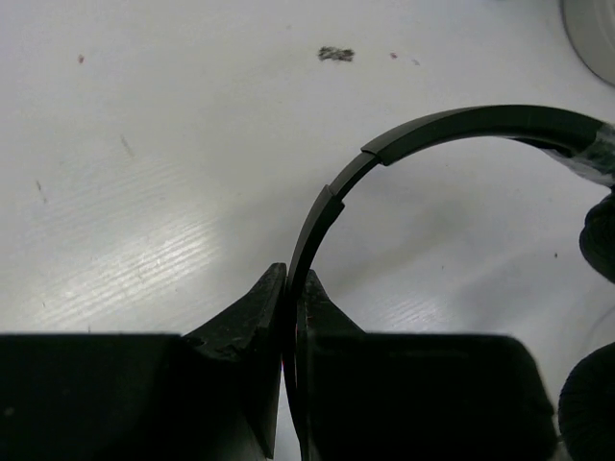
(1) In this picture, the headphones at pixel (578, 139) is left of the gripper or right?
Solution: Right, I think.
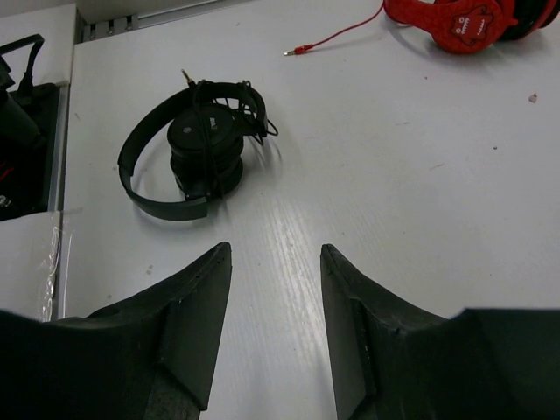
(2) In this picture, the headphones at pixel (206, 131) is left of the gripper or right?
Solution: Left, I think.
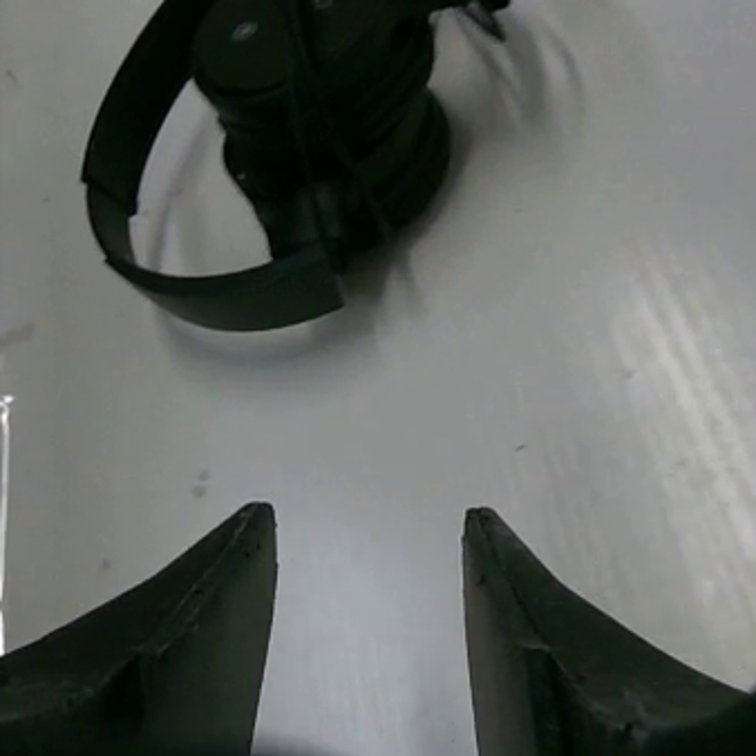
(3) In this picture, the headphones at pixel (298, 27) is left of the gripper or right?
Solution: Left, I think.
